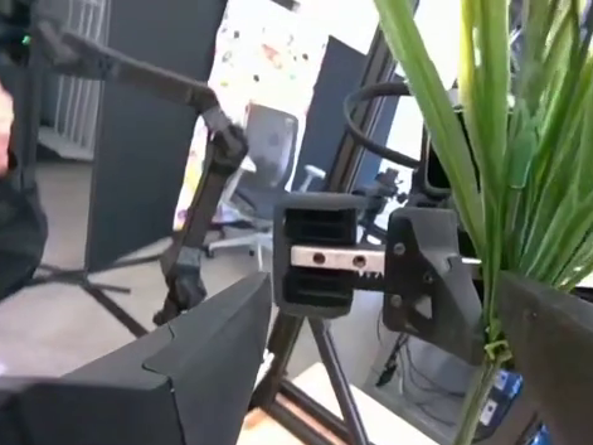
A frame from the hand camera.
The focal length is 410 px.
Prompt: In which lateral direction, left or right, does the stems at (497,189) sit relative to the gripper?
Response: right

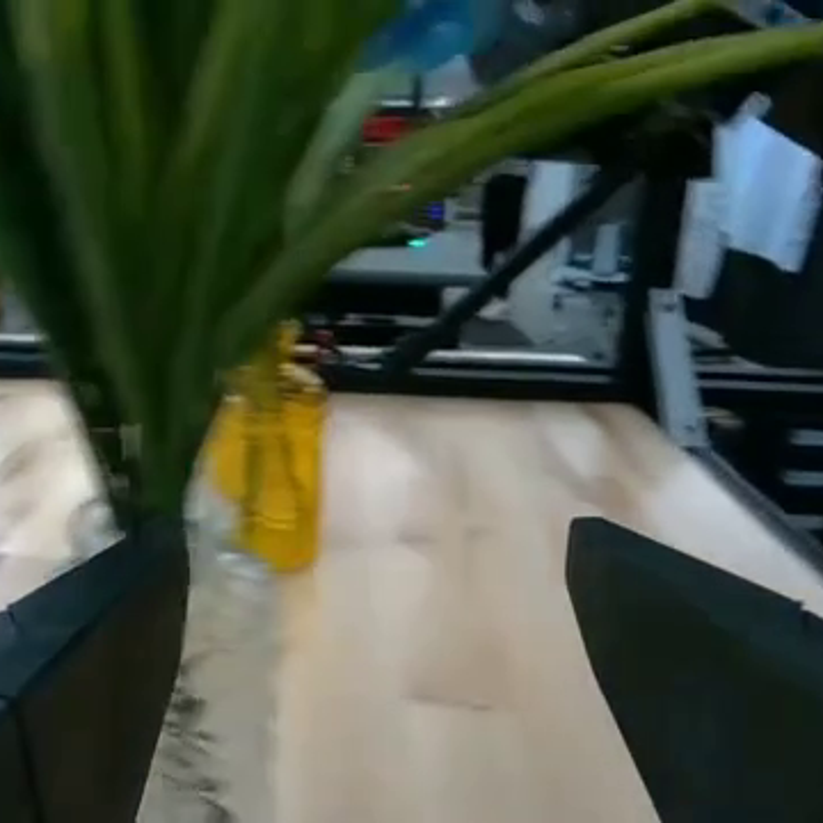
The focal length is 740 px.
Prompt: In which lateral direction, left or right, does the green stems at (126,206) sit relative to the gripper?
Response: left

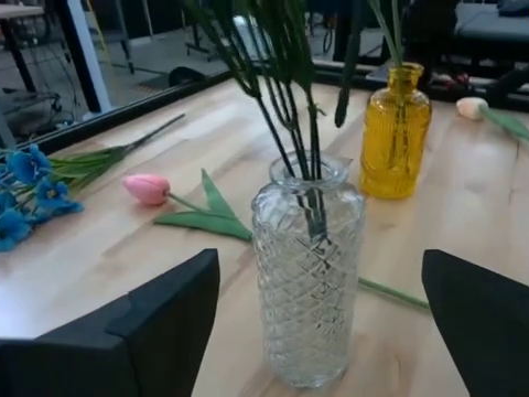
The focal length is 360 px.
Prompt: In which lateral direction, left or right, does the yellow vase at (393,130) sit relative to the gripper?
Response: right

